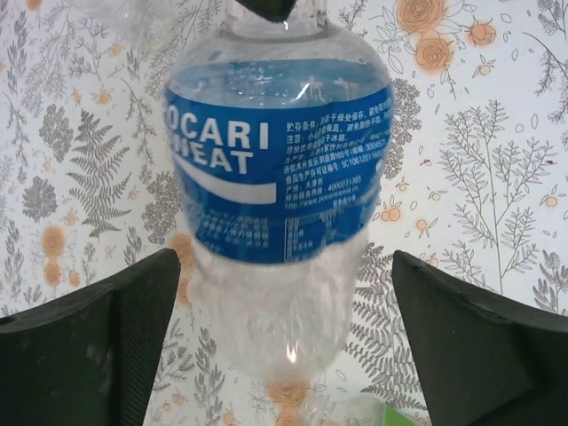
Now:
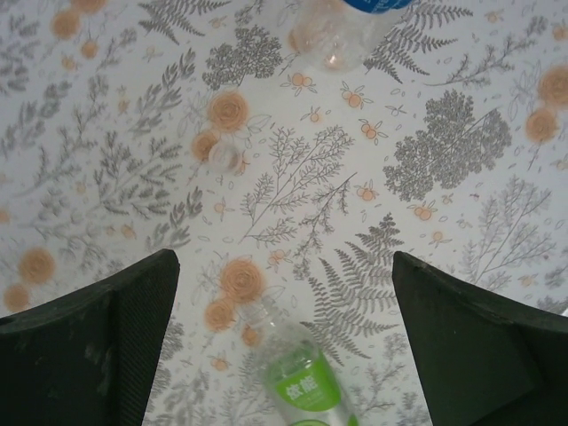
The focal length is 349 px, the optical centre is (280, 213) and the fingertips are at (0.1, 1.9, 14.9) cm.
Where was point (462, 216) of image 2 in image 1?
[430, 189]
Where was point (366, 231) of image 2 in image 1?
[355, 267]
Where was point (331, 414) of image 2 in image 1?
out of view
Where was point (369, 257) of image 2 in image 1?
[375, 289]
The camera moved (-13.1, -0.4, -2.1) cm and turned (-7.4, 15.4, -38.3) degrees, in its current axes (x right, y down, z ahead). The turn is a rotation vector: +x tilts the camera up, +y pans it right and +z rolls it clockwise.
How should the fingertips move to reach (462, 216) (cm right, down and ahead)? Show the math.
Match in image 1: (430, 189)
Lens distortion: small
With the camera's turn undone = (430, 189) rotated by (7.4, -15.4, 38.3) degrees = (332, 212)
Shift in x = 332 − 462 = -130 px
Pixels from centre = 332 − 280 = 52 px
Depth = (focal length × move right − pixels from centre × move ahead) / shift = (349 × (-13.1) − 52 × (-2.1)) / (-130) = (-4571.9 − (-109.2)) / (-130) = -4462.7 / (-130) = 34.3 cm
Right of the camera ≈ 18.1 cm
Down from the camera ≈ 0.3 cm
Offset = (right, down, depth) − fingertips = (18.1, 0.3, 34.3) − (0.1, 1.9, 14.9) = (18.0, -1.6, 19.4) cm
If I closed now, would that point be between the fingertips? no
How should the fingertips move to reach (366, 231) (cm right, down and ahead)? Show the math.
Match in image 1: (355, 267)
Lens distortion: small
With the camera's turn undone = (355, 267) rotated by (7.4, -15.4, 38.3) degrees = (232, 228)
Shift in x = 232 − 366 = -134 px
Pixels from centre = 232 − 280 = -48 px
Depth = (focal length × move right − pixels from centre × move ahead) / shift = (349 × (-13.1) − (-48) × (-2.1)) / (-134) = (-4571.9 − 100.8) / (-134) = -4672.7 / (-134) = 34.9 cm
Right of the camera = (x − centre x) × depth / focal length = (366 − 280) × 34.9 / 349 = 8.6 cm
Down from the camera = (y − centre y) × depth / focal length = (231 − 213) × 34.9 / 349 = 1.8 cm
Offset = (right, down, depth) − fingertips = (8.6, 1.8, 34.9) − (0.1, 1.9, 14.9) = (8.5, -0.1, 20.0) cm
If I closed now, would that point be between the fingertips? no
